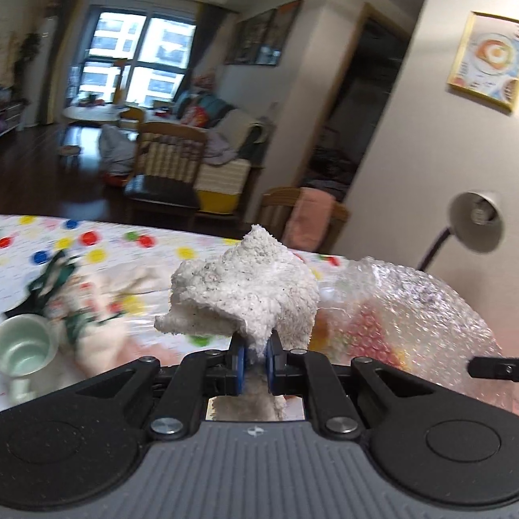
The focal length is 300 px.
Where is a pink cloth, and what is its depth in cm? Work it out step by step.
Pixel: (309, 220)
Edges: (291, 213), (327, 227)
Size in the image = sqrt((327 - 291)^2 + (227 - 213)^2) = 39 px
Real size ≈ 16.9 cm
Depth = focal length * real size / size in the image = 300 * 16.9 / 39 = 130.0 cm
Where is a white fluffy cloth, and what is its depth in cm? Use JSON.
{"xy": [258, 287], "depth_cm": 13.7}
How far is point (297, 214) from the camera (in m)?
1.234
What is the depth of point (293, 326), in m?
0.141
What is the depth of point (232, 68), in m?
3.112
